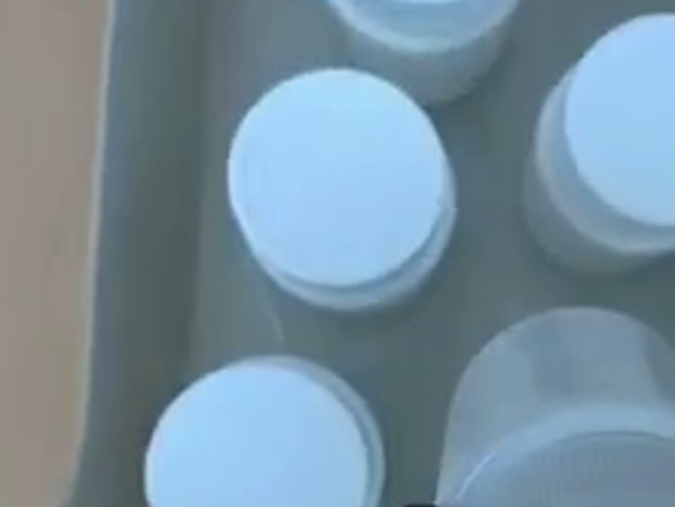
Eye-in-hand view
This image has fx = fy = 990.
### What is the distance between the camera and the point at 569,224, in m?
0.189 m

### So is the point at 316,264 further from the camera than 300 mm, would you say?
No

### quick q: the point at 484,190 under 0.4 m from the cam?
Yes

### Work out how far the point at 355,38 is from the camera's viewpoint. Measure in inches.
7.9 in

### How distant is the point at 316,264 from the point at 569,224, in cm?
5.3 cm

